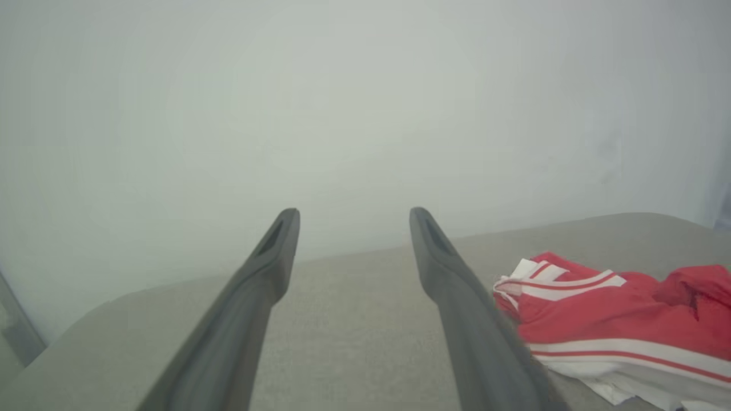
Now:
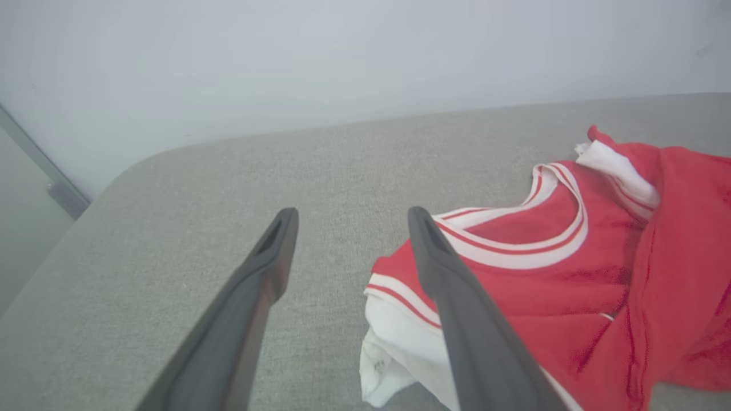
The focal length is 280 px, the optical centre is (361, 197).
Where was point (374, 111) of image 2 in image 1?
[331, 246]
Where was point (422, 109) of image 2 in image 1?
[374, 242]
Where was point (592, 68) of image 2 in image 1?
[511, 198]
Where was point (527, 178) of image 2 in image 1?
hidden
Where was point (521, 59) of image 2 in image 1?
[449, 196]
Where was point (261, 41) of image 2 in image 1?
[230, 196]
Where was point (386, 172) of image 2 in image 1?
[324, 313]
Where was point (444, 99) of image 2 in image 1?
[392, 232]
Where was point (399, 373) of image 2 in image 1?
out of view
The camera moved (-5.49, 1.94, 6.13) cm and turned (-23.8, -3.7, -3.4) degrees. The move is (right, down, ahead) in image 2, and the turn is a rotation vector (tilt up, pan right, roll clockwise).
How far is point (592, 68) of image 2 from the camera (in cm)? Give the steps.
Same point in image 1: (511, 198)
Lens distortion: too large to triangulate
Depth ≈ 56.2 cm
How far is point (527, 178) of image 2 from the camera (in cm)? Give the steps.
Same point in image 1: hidden, so can't triangulate
Depth ≈ 29.3 cm
